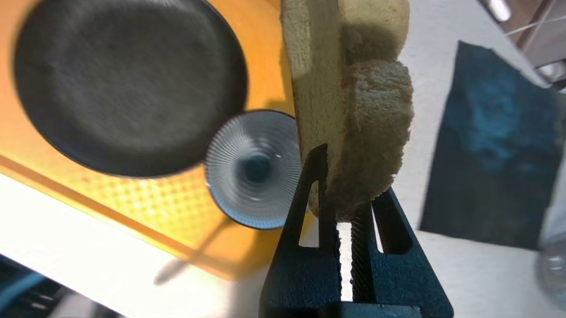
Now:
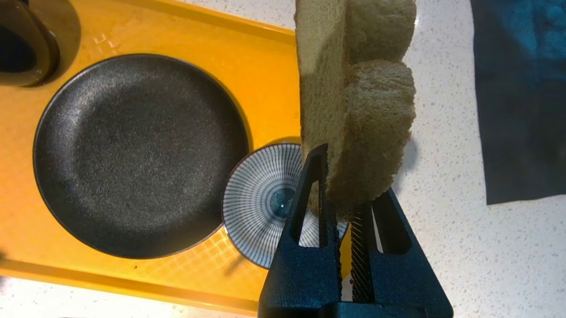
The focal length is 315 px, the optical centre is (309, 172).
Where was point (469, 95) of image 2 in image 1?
[432, 138]
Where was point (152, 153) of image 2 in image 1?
[150, 77]
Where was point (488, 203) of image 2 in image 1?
[420, 229]
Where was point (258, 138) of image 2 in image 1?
[254, 103]
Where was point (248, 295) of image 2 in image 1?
[190, 244]
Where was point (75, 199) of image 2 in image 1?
[49, 89]
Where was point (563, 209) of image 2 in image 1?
[469, 251]
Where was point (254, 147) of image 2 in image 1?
[249, 105]
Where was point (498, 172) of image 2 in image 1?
[433, 206]
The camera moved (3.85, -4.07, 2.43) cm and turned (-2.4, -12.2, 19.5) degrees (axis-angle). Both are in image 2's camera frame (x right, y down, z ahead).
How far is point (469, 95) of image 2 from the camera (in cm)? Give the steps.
Same point in image 1: (432, 138)
Lens distortion: small
Corrected for the turn = (432, 138) rotated by (2.4, 12.2, -19.5) degrees = (494, 64)
Parallax in y = 64 - 95 = -31 px
Pixels from centre = 64 - 172 = -108 px
Depth = (focal length · move down - pixels from centre · move ahead) / parallax = (315 · (-4.07) - (-108) · 2.43) / (-31) = (-1282.05 - (-262.44)) / (-31) = -1019.61 / (-31) = 32.9 cm
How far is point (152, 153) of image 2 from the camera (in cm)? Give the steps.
Same point in image 1: (150, 77)
Lens distortion: small
Corrected for the turn = (150, 77) rotated by (2.4, 12.2, -19.5) degrees = (203, 115)
Parallax in x = 203 - 152 = 51 px
Pixels from centre = 203 - 309 = -106 px
Depth = (focal length · move right - pixels from centre · move ahead) / parallax = (315 · 3.85 - (-106) · 2.43) / 51 = (1212.75 - (-257.58)) / 51 = 1470.33 / 51 = 28.8 cm
